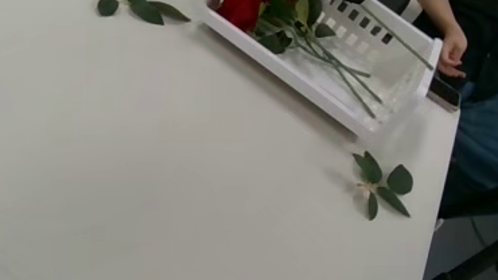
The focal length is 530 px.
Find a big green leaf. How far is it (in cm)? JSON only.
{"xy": [368, 164], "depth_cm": 75.3}
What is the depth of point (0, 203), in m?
0.475
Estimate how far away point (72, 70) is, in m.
0.639
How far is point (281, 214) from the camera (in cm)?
62.4
